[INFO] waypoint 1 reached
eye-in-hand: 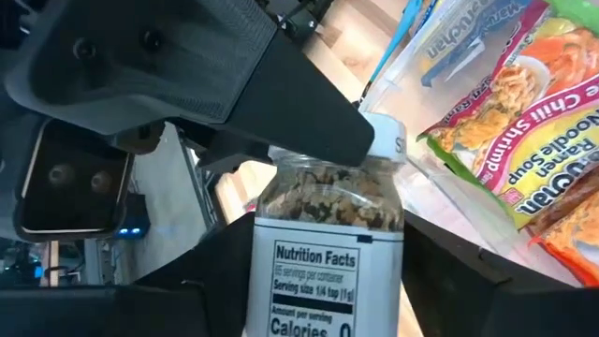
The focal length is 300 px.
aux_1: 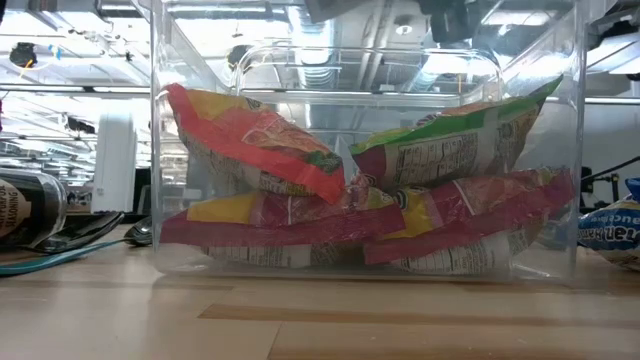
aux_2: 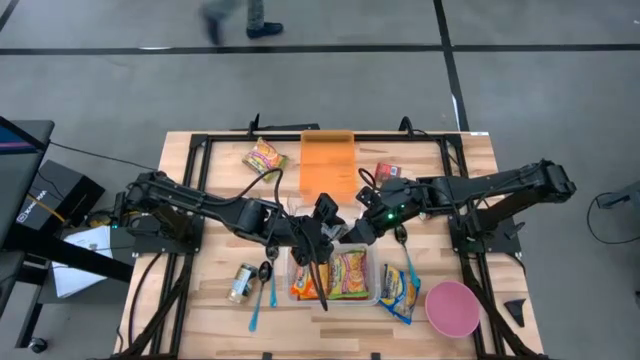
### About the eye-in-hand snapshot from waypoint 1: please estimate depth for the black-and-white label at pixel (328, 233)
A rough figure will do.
approx. 0.08 metres

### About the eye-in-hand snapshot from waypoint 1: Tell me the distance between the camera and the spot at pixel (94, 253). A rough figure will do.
approx. 3.17 metres

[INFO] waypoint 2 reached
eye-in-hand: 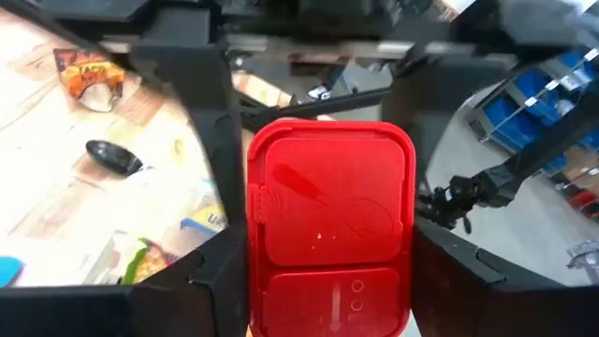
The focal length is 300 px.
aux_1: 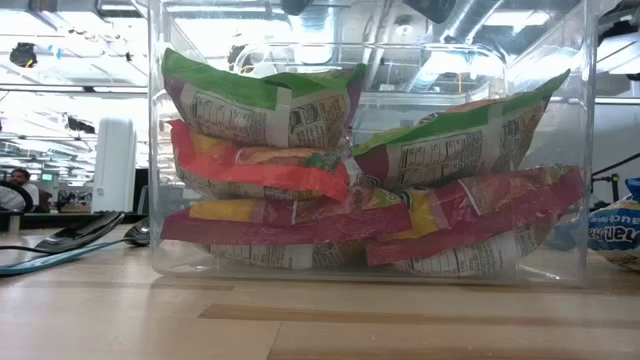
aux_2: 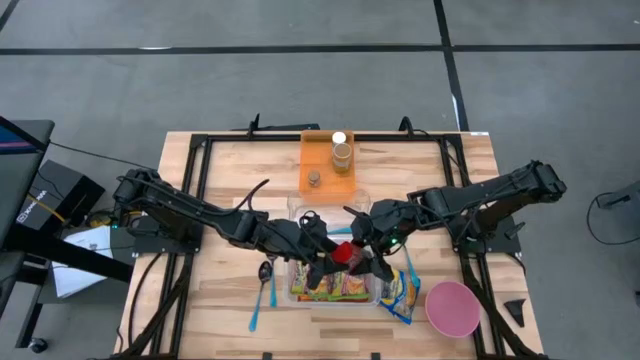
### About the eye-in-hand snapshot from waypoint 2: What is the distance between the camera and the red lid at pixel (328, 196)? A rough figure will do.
approx. 0.09 metres

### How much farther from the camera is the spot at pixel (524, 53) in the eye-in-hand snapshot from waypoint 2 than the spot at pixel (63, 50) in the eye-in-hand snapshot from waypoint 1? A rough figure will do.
0.05 metres

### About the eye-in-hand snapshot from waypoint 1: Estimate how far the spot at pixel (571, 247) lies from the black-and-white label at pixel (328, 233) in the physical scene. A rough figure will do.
approx. 0.22 metres

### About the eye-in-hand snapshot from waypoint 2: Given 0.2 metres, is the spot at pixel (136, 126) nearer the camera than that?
no

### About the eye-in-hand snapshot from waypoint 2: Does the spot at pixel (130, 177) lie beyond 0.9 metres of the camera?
no

